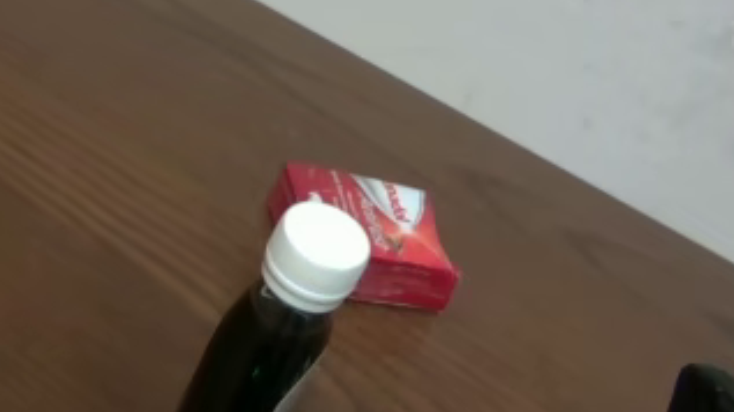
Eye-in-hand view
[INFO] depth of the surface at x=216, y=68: 52.3 centimeters.
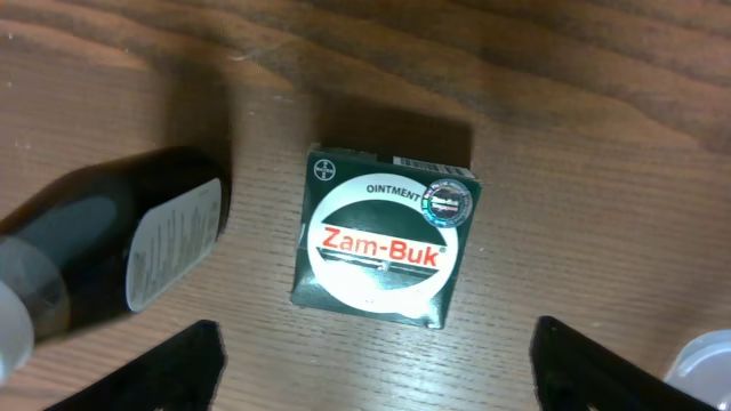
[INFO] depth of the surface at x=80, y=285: 9.1 centimeters.
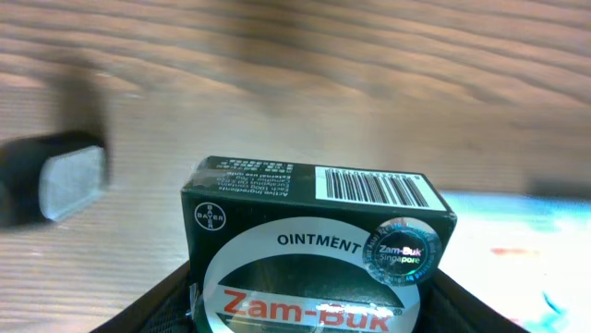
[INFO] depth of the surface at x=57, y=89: 20.2 centimeters.
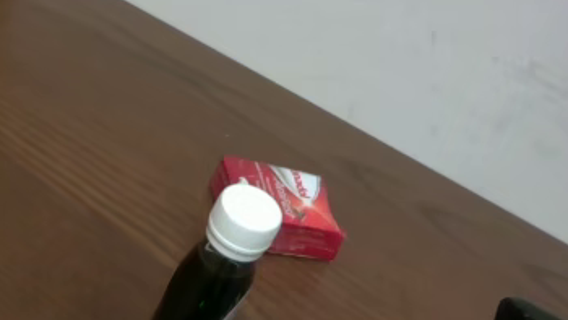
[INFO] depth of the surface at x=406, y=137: 63.3 centimeters.
